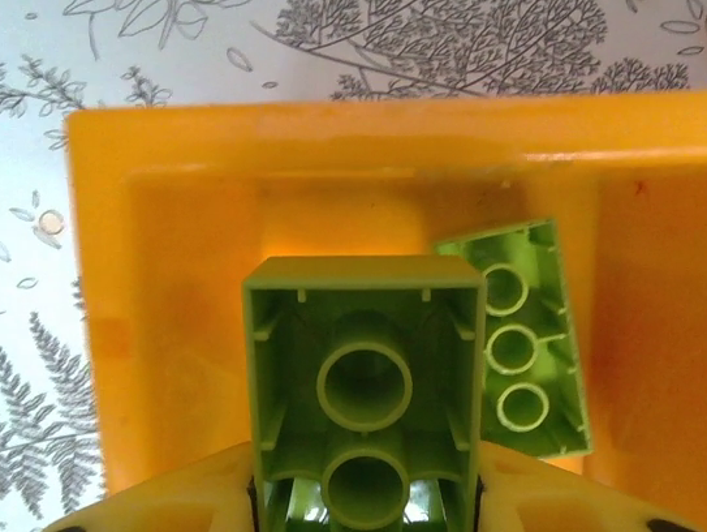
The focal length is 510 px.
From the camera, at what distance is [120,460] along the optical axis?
85mm

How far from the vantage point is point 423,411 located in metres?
0.088

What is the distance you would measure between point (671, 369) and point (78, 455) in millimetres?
182

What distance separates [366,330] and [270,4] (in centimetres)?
11.0

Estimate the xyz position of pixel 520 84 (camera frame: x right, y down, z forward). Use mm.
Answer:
(47, -51, 145)

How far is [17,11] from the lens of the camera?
5.93 inches

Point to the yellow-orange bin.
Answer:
(169, 230)

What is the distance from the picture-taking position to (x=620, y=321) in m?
0.142

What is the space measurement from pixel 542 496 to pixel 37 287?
6.28 inches

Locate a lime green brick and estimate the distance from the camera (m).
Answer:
[363, 361], 0.089 m

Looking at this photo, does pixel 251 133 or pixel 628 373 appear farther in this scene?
pixel 628 373

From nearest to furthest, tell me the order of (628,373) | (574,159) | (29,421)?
(574,159), (628,373), (29,421)

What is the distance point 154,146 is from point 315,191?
7.2 cm

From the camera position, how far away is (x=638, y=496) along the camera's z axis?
0.139 m

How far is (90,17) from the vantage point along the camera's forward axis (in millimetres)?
150

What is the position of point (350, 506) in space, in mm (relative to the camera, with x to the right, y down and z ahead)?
(0, 39, 81)

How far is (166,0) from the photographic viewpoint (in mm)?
148

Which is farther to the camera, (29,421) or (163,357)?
(29,421)

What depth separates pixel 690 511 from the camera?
0.120 metres
